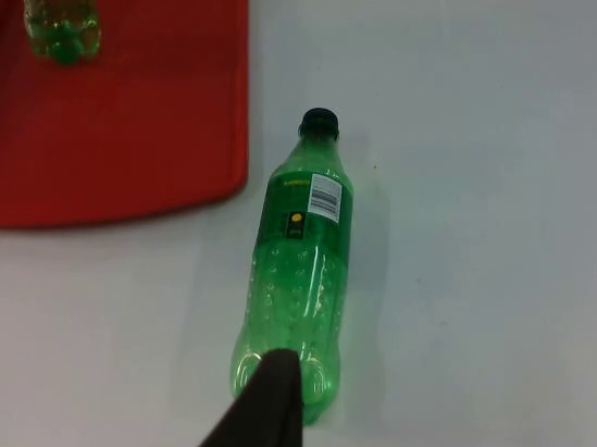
How wide must the gripper open to fit around the black cap in inches? Leave out the unit. -> 1.1
